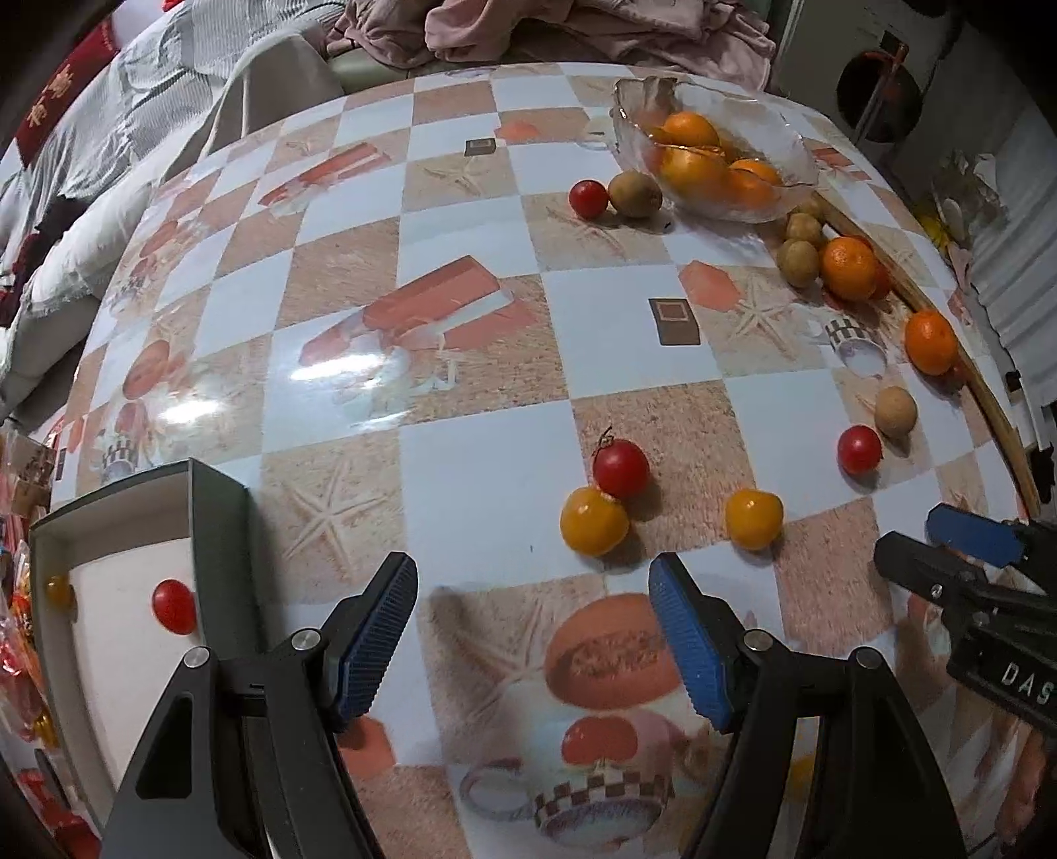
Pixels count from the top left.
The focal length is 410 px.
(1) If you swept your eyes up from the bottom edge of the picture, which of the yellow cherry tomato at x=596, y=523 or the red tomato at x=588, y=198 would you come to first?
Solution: the yellow cherry tomato
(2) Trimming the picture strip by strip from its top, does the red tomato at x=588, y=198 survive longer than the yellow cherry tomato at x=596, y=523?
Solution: no
